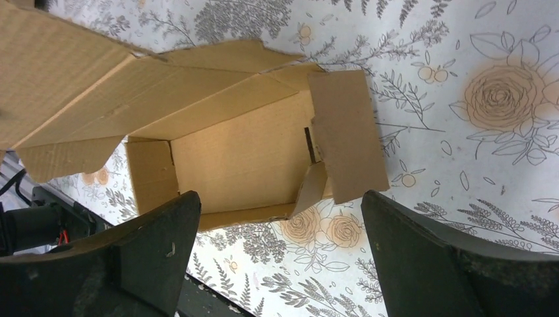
**Question:** Could you work out how far sideways the hand needs to shift to line up with the box @ (247, 125)? Answer in a sentence.
**Answer:** With respect to the gripper tips, the lateral displacement of the box @ (247, 125) is 32 mm to the left.

**Question:** Could you work out how far sideways the hand needs to shift to line up with the floral cloth @ (457, 59)? Answer in a sentence.
**Answer:** With respect to the gripper tips, the lateral displacement of the floral cloth @ (457, 59) is 119 mm to the right.

**Question:** The box @ (247, 125): still ahead of the fingertips after they advance 200 mm in the direction they face? Reply YES or NO.
**Answer:** NO

**Question:** If the gripper moves 70 mm in the direction it points, is it still short of the floral cloth @ (457, 59), or not? Reply YES or NO.
**Answer:** YES

